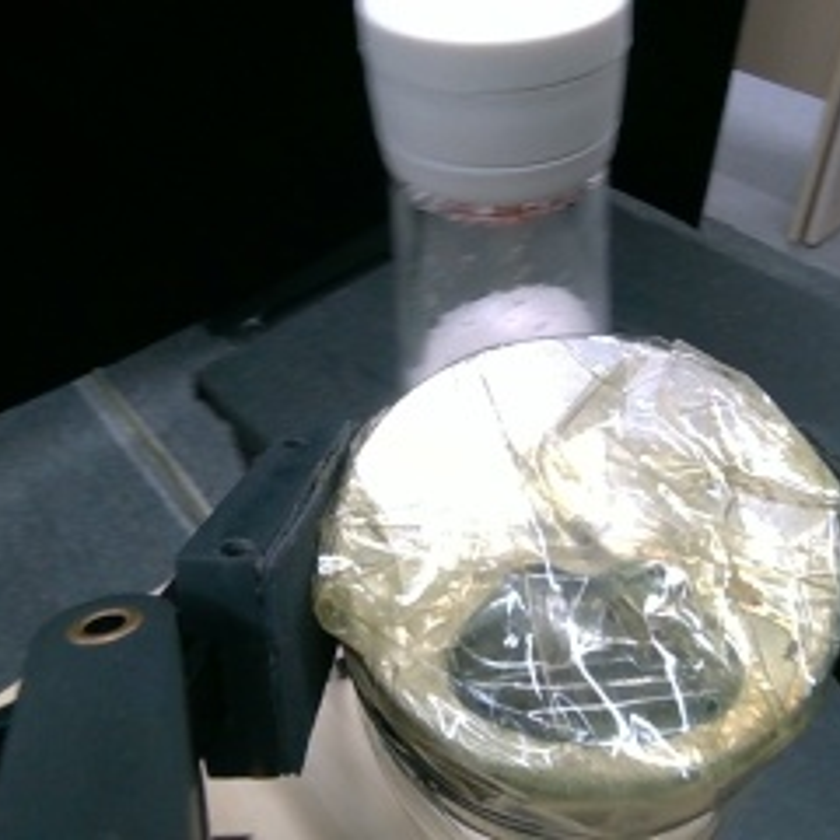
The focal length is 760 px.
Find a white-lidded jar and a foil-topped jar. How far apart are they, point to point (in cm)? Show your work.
White-lidded jar: pixel (495, 75), depth ~ 14.7 cm
Foil-topped jar: pixel (593, 547), depth ~ 7.5 cm
Difference in the image plane ~ 8.0 cm
Depth difference = 14.7 - 7.5 = 7.2 cm
Total distance = sqrt(difference in the image plane**2 + depth difference**2) = sqrt(8.0**2 + 7.2**2) = 10.8 cm
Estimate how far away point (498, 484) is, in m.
0.08
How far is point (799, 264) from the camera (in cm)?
173.2
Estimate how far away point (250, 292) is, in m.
1.39
